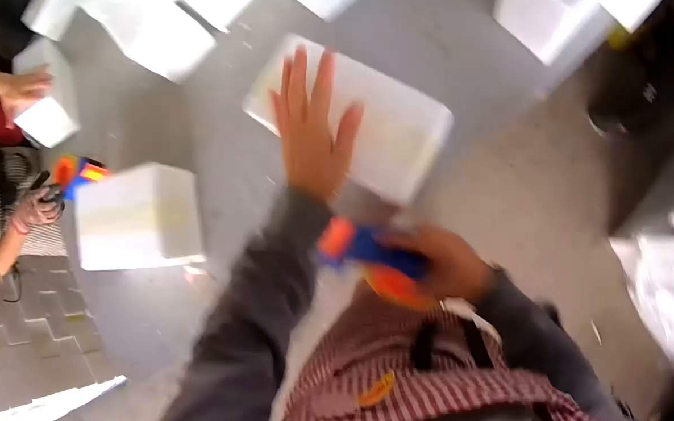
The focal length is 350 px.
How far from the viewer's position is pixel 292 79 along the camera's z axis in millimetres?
335

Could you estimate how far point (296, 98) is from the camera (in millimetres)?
334

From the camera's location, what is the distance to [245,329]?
30.5 cm

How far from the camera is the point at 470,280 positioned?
359mm

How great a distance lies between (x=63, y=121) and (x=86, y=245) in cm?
36.9

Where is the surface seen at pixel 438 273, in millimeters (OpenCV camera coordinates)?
(115, 73, 381)

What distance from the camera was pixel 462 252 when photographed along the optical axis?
0.375 metres

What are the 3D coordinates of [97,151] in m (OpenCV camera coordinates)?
(-0.561, -0.122, 0.669)

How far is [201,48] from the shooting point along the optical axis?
57.8 centimetres

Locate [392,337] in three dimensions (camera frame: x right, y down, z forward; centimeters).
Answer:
(9.4, 21.5, 55.9)

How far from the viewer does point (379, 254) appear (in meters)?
0.421

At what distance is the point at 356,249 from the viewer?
443mm

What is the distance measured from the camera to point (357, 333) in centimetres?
61.1
